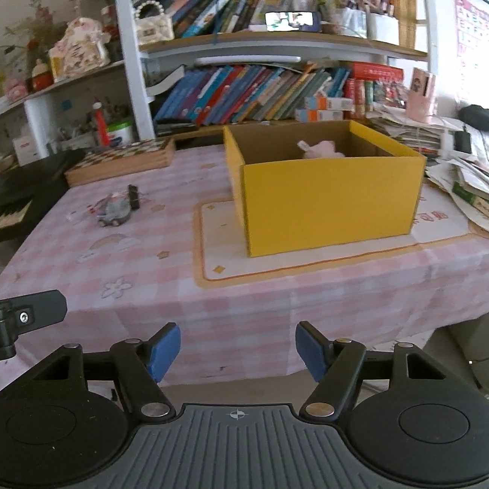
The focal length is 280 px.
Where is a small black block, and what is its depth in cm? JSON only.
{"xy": [133, 196], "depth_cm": 47.4}
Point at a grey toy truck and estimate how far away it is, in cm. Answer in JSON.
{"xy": [115, 213], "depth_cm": 43.4}
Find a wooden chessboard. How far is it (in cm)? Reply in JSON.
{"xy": [125, 160], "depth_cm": 63.0}
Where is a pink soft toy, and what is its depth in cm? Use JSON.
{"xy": [322, 149], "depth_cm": 43.8}
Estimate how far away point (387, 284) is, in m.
0.32
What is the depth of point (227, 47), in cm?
70.1
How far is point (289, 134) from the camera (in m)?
0.45
